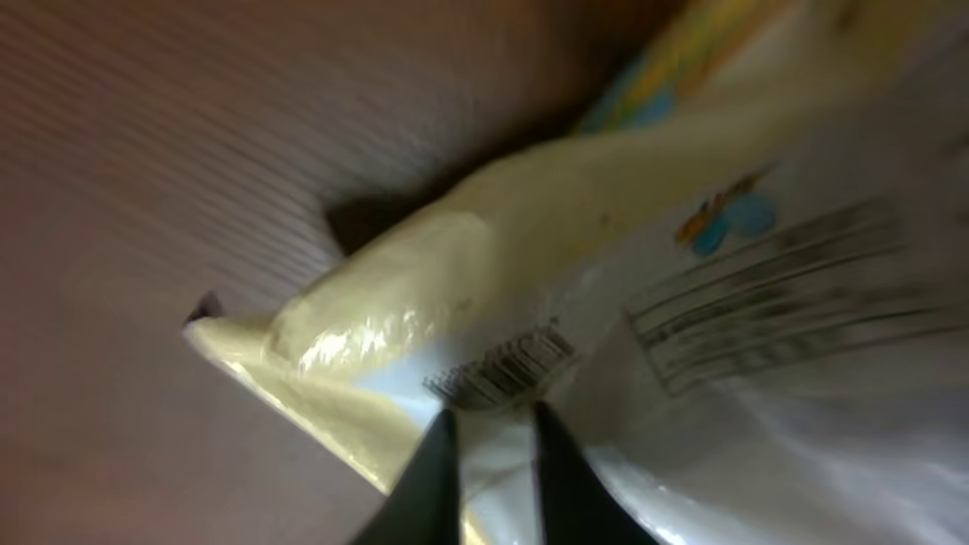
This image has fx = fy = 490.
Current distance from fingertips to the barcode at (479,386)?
0.6in
